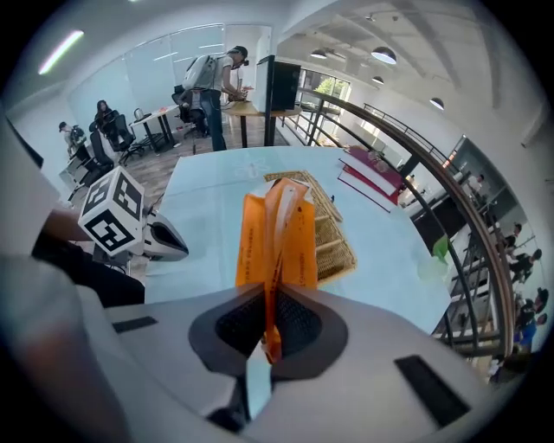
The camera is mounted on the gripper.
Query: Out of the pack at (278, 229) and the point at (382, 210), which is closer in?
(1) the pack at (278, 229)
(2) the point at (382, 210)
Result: (1)
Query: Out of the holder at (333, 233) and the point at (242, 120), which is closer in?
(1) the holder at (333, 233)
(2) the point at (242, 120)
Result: (1)
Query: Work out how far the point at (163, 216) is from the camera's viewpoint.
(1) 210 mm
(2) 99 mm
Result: (1)
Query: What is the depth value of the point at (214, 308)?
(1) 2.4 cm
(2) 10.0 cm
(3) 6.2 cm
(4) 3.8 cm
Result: (3)
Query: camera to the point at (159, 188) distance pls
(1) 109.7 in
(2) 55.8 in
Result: (2)
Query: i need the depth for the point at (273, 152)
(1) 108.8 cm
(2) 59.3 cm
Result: (2)
